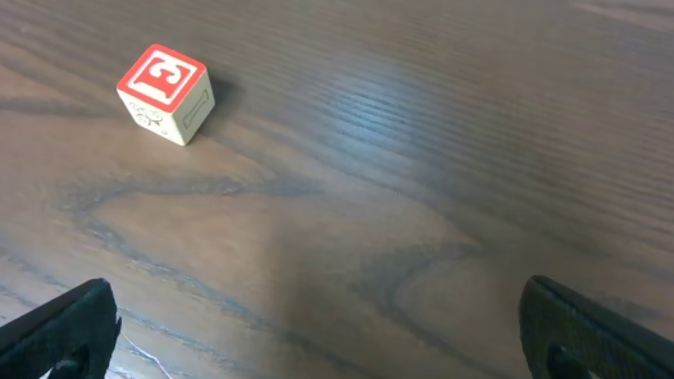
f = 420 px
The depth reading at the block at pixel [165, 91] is 18.2 cm.
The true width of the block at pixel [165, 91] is 3.9 cm.
